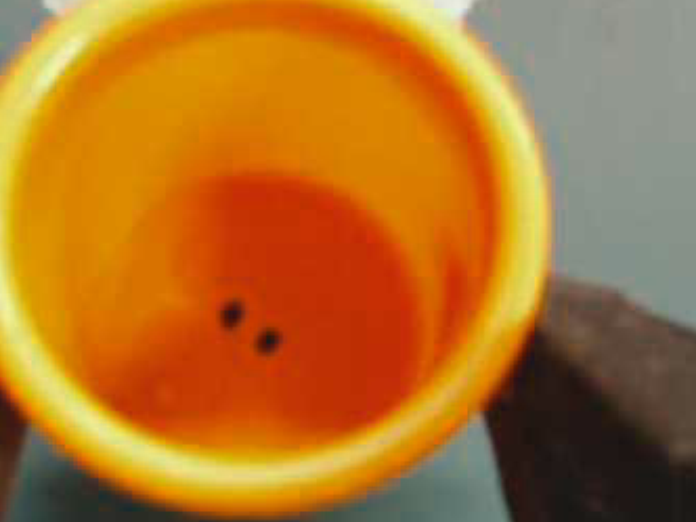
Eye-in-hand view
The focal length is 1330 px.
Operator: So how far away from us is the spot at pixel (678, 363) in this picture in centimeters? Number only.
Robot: 11.8
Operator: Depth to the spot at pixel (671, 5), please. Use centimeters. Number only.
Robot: 20.3
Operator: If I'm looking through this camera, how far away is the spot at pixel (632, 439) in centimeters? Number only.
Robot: 11.0
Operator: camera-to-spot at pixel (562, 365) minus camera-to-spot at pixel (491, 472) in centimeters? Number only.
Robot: -5.0
